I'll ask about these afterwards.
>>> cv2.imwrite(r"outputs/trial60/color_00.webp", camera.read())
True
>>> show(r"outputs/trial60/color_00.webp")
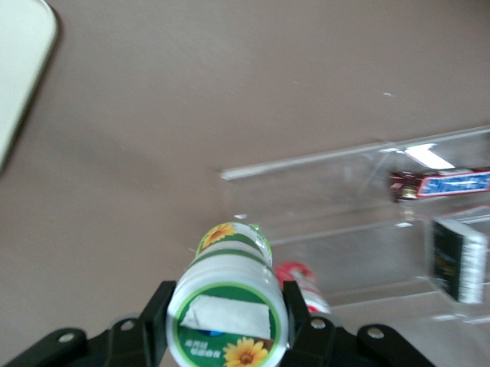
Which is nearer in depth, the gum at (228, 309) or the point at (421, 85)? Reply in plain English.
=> Pretty sure it's the gum at (228, 309).
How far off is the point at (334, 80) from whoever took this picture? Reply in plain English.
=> 405 millimeters, roughly.
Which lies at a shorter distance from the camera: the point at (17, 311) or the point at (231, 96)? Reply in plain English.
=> The point at (231, 96).
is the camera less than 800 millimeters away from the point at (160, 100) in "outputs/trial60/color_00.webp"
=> Yes
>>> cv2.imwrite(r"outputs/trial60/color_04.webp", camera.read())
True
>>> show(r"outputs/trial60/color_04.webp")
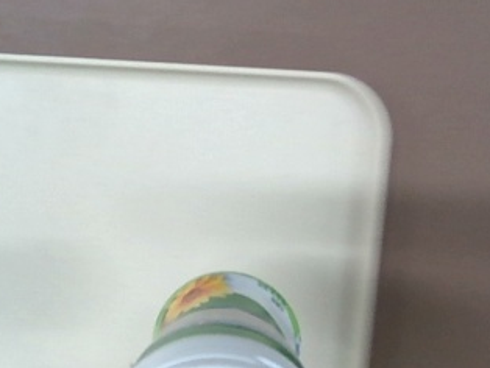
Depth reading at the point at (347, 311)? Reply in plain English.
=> 346 millimeters, roughly.
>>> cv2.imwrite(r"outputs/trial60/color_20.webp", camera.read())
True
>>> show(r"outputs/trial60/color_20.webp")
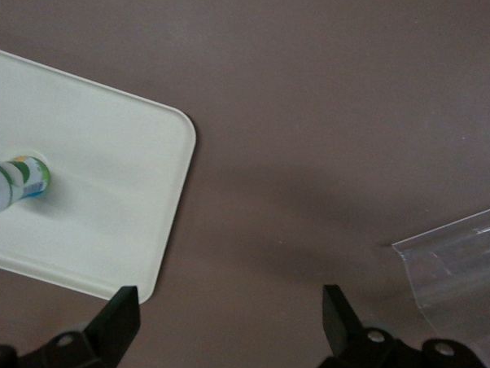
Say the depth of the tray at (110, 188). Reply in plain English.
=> Approximately 394 millimeters.
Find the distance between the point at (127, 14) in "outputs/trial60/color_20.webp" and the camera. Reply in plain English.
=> The point at (127, 14) in "outputs/trial60/color_20.webp" sits about 348 millimeters away.
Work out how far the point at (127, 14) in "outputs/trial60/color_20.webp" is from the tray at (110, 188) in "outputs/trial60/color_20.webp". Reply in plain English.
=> About 203 millimeters, straight-line.
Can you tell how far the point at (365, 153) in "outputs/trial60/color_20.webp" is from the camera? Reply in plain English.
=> About 373 millimeters.
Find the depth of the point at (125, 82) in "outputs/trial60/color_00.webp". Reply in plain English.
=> Estimated at 414 millimeters.
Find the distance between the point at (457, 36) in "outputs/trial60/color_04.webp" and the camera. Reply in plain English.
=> Looks like 322 millimeters.
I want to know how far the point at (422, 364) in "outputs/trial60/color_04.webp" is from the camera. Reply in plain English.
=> It's roughly 352 millimeters from the lens.
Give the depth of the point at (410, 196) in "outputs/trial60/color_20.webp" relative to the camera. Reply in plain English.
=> Approximately 383 millimeters.
